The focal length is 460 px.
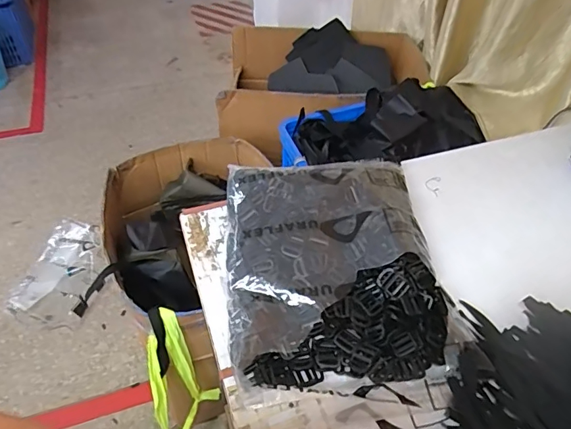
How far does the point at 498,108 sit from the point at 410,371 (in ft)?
2.86

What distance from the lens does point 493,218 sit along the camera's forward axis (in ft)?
2.29

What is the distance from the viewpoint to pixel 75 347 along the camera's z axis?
1301 millimetres

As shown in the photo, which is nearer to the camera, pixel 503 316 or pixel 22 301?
pixel 503 316

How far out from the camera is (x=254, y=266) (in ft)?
1.86

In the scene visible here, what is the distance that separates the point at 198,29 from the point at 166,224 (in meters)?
1.89

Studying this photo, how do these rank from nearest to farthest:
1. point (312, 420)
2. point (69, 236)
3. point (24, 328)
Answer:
point (312, 420), point (24, 328), point (69, 236)

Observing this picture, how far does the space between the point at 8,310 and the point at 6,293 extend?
0.07 metres

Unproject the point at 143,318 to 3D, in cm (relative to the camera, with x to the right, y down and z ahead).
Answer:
(-26.0, 19.1, 84.0)

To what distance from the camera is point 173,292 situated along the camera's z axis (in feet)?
3.43

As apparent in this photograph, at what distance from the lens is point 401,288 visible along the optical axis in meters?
0.54

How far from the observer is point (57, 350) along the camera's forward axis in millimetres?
1292

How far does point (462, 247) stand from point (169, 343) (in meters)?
0.55

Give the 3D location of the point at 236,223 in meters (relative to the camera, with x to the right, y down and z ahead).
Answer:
(-0.065, 0.012, 0.606)

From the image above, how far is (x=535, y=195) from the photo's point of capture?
72.4 cm

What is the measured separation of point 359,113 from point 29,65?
1891 mm

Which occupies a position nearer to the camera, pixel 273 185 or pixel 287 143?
pixel 273 185

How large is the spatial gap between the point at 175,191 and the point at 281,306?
71.5 cm

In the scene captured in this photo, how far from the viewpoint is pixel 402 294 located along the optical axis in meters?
0.54

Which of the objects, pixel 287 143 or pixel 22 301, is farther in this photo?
pixel 22 301

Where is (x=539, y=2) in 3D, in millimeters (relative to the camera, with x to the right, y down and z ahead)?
(519, -433, 941)

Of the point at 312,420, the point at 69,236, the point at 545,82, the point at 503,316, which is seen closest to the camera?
the point at 312,420

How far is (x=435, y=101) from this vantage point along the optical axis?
45.43 inches
